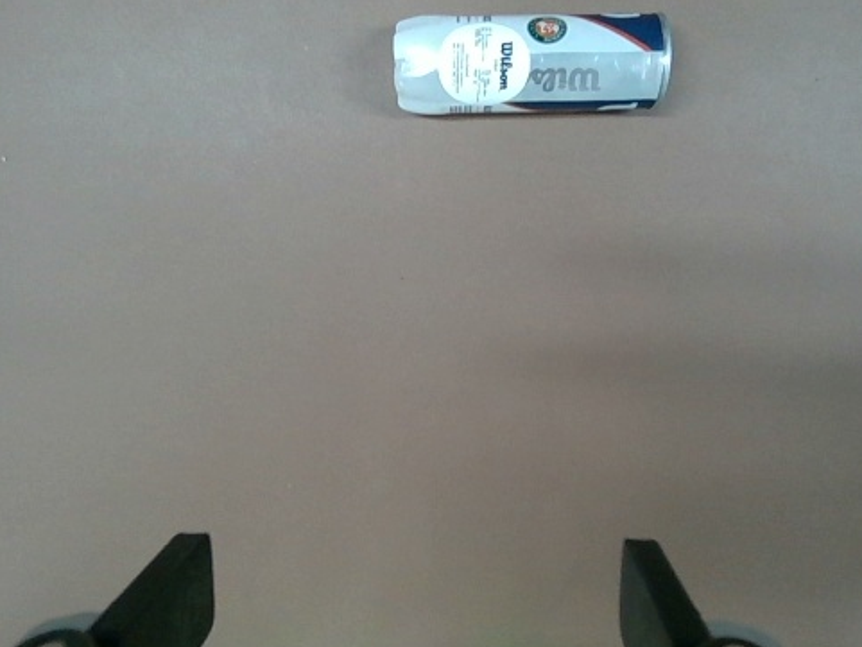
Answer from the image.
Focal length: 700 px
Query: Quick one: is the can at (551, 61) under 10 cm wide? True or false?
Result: true
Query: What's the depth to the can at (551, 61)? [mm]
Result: 532 mm
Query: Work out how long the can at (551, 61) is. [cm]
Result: 21.2 cm
